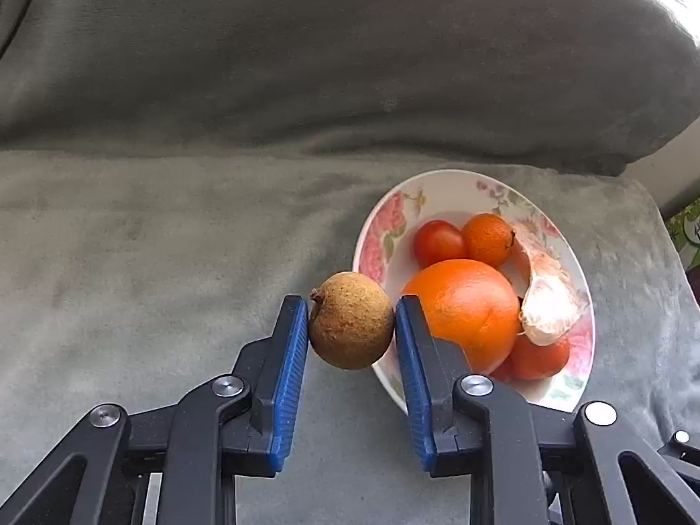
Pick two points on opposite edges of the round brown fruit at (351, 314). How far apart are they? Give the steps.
Physical size: about 2.9 cm
Endpoints: (349, 369), (354, 272)
Apparent size = sqrt((354 - 349)^2 + (369 - 272)^2) = 97 px
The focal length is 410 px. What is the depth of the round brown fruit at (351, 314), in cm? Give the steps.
Depth = focal length * physical size / apparent size = 410 * 2.9 / 97 = 12.3 cm
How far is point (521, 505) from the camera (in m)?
0.046
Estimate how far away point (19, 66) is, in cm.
17.6
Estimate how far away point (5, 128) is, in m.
0.194
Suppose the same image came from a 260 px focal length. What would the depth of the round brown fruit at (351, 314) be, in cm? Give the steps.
Depth = focal length * physical size / apparent size = 260 * 2.9 / 97 = 7.8 cm
